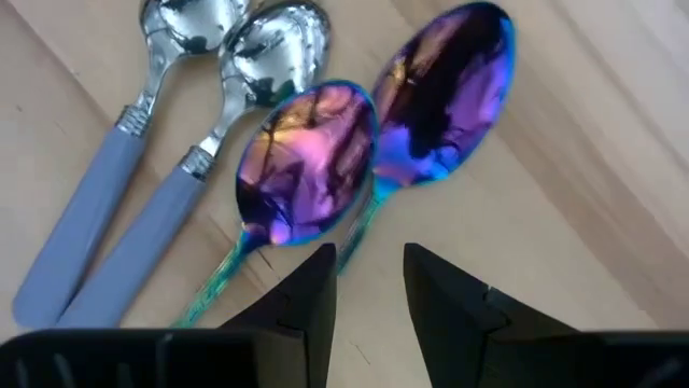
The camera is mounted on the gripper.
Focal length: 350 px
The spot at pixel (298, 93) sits 4.7 in from the camera.
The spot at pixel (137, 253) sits 5.1 in from the camera.
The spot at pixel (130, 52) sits 5.2 in from the camera.
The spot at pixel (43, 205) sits 5.2 in from the camera.
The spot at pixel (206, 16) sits 5.2 in from the camera.
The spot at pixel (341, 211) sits 4.8 in from the camera.
